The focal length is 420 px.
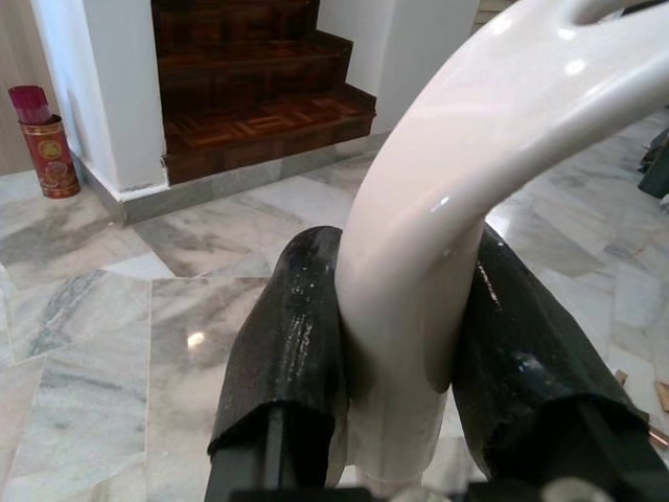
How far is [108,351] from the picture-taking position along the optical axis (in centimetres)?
88.6

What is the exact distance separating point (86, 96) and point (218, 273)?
56.9 centimetres

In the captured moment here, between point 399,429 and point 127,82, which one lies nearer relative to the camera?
point 399,429

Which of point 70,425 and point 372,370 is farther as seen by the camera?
point 70,425

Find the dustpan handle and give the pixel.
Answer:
(460, 157)

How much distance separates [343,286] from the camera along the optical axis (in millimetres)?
64

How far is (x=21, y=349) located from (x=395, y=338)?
1056 mm

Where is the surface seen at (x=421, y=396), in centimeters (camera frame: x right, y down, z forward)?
(1.5, 2.6, 7.3)

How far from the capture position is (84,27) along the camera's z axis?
3.046 feet

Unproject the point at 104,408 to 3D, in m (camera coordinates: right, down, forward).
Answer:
(-0.437, 0.311, 0.798)

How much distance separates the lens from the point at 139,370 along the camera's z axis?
864mm

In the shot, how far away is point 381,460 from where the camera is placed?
0.292ft

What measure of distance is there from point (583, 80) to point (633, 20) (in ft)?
0.036

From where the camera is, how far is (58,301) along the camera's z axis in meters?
0.972

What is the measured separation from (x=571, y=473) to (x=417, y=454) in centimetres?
3.2

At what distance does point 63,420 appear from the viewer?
773 millimetres

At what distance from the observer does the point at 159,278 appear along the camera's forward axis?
1068 mm
